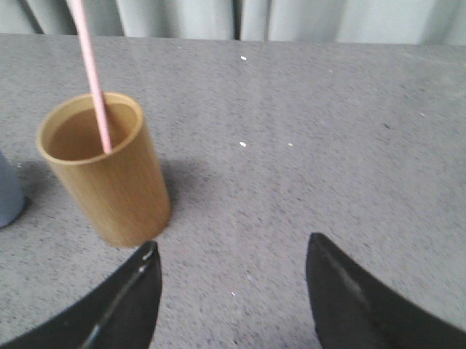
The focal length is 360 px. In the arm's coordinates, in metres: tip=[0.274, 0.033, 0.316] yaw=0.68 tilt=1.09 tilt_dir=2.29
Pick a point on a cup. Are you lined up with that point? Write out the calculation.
Cup: at (119, 189)
Going straight down, the gripper lands: below the image
Gap right in the image ≈ -0.100 m
Gap up in the image ≈ 0.121 m
Image right, in the arm's axes = (cos(yaw), sin(yaw)) = (cos(0.68), sin(0.68)) = (0.778, 0.629)
Image up, in the arm's axes = (-sin(yaw), cos(yaw)) = (-0.629, 0.778)
Move = gap right * image right + gap up * image up = -0.100 * (0.778, 0.629) + 0.121 * (-0.629, 0.778) = (-0.154, 0.031) m
Target = tip + move = (0.274, 0.033) + (-0.154, 0.031) = (0.120, 0.064) m
Distance to move = sqrt((-0.154)^2 + 0.031^2) = 0.157 m
Lined up (within 0.02 m)? 0.157 >= 0.02, so no
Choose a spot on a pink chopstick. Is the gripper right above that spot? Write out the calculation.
Pink chopstick: at (92, 72)
Going straight down, the gripper lands: below the image
Gap right in the image ≈ -0.118 m
Gap up in the image ≈ 0.197 m
Image right, in the arm's axes = (cos(yaw), sin(yaw)) = (cos(0.68), sin(0.68)) = (0.778, 0.629)
Image up, in the arm's axes = (-sin(yaw), cos(yaw)) = (-0.629, 0.778)
Move = gap right * image right + gap up * image up = -0.118 * (0.778, 0.629) + 0.197 * (-0.629, 0.778) = (-0.216, 0.079) m
Target = tip + move = (0.274, 0.033) + (-0.216, 0.079) = (0.058, 0.112) m
Distance to move = sqrt((-0.216)^2 + 0.079^2) = 0.230 m
Lined up (within 0.02 m)? 0.230 >= 0.02, so no
